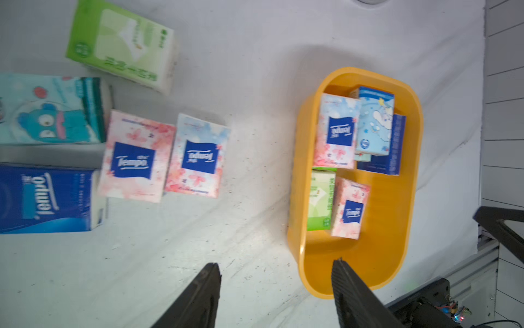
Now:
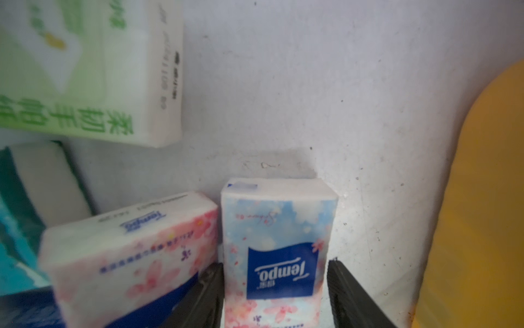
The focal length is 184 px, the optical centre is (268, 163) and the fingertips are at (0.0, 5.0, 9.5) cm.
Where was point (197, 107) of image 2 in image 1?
[179, 84]
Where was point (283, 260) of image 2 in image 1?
[202, 150]
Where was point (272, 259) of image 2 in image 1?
[197, 147]
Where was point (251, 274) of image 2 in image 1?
[185, 153]
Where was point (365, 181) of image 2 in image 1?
[257, 137]
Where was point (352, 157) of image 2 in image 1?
[251, 123]
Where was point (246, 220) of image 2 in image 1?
[188, 126]
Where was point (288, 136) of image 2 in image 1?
[219, 107]
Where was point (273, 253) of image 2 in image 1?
[198, 144]
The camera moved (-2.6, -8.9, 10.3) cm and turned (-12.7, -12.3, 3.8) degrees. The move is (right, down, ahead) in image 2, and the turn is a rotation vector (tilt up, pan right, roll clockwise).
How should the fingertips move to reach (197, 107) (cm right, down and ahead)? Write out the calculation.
Match in image 1: (179, 84)
Lens distortion: small, but non-square pixels can throw off triangulation
Depth ≈ 8.3 cm
Right of the camera = (x - centre x) * depth / focal length = (197 - 268) * 8.3 / 184 = -3.2 cm
Down from the camera = (y - centre y) * depth / focal length = (107 - 163) * 8.3 / 184 = -2.5 cm
Offset = (right, down, depth) - fingertips = (-3.2, -2.5, 8.3) - (0.0, 5.0, 9.5) = (-3.2, -7.5, -1.2) cm
Between the fingers? no
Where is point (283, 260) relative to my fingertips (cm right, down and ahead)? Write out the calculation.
Match in image 1: (202, 150)
Lens distortion: small
Without the rotation = (202, 150) rotated by (12.7, 12.3, -3.8) degrees = (240, 113)
Disparity in y = 113 - 260 = -147 px
Pixels from centre = 113 - 163 = -50 px
Depth = (focal length * move down - pixels from centre * move ahead) / disparity = (184 * (-8.9) - (-50) * 10.3) / (-147) = (-1637.6 - (-515)) / (-147) = -1122.6 / (-147) = 7.6 cm
Right of the camera ≈ 0.7 cm
Down from the camera ≈ 3.8 cm
Offset = (right, down, depth) - fingertips = (0.7, 3.8, 7.6) - (0.0, 5.0, 9.5) = (0.7, -1.2, -1.9) cm
Between the fingers? no
